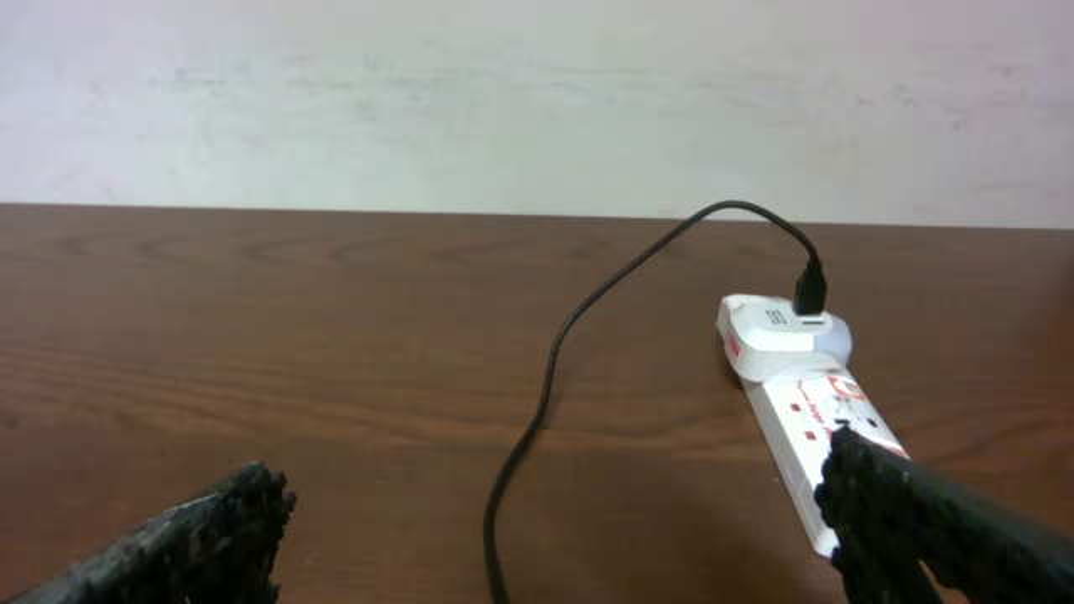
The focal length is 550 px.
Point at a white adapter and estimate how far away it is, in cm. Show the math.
Location: (789, 349)
Edges: (763, 433), (860, 389)
Span in the image = sqrt((860 - 763)^2 + (433 - 389)^2) = 107 px
Physical span: about 6.6 cm
Depth = focal length * physical span / span in the image = 550 * 6.6 / 107 = 33.9 cm
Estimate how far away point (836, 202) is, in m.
0.60
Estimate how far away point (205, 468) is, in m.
0.31
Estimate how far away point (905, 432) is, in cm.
33.4
